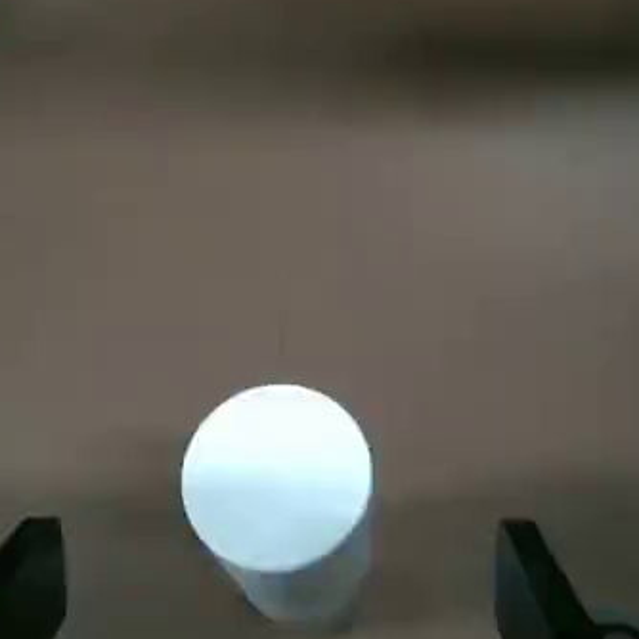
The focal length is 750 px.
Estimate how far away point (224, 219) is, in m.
0.502
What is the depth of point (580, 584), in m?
0.373
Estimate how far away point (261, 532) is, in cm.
22.0
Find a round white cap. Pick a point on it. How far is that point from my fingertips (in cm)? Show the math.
Where the fingertips would meet: pixel (285, 530), depth ~ 15.6 cm
Round white cap: pixel (276, 469), depth ~ 22.9 cm
Forward = object depth - fingertip depth = 22.9 - 15.6 = 7.3 cm
Right of the fingertips ~ -0.7 cm
Down from the fingertips ~ 0.5 cm
Straight-line distance = sqrt(forward**2 + right**2 + down**2) = sqrt(7.3**2 + (-0.7)**2 + 0.5**2) = 7.4 cm
